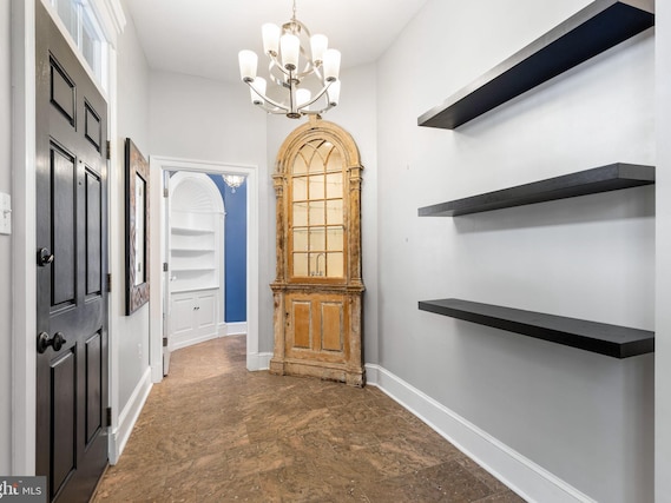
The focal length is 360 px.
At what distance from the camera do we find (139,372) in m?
2.95

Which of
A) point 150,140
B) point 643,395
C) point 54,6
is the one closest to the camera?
point 643,395

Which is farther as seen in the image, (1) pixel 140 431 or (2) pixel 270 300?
(2) pixel 270 300

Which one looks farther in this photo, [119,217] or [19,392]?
[119,217]

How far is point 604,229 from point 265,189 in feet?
9.86

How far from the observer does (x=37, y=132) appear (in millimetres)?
1244

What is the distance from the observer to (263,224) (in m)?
3.75

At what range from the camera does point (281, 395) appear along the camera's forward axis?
3097mm

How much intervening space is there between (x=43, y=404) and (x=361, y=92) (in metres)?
3.22

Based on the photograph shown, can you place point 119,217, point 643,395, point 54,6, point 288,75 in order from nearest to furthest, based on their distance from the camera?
point 643,395 → point 54,6 → point 288,75 → point 119,217

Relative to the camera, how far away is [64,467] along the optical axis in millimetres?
1506

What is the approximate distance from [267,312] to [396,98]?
7.89 feet

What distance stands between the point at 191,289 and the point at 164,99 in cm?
266

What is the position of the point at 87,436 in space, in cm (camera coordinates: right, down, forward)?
(-121, 91, 179)

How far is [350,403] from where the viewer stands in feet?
9.61

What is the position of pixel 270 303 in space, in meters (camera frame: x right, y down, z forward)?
(-0.67, 0.54, 3.76)

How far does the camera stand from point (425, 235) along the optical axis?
8.62ft

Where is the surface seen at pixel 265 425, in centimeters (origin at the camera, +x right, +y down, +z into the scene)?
(-49, 124, 256)

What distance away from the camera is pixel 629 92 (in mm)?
1344

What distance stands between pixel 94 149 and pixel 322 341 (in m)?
2.38

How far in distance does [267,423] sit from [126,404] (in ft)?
3.16

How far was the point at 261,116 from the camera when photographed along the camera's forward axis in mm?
3783

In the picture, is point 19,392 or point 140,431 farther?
point 140,431
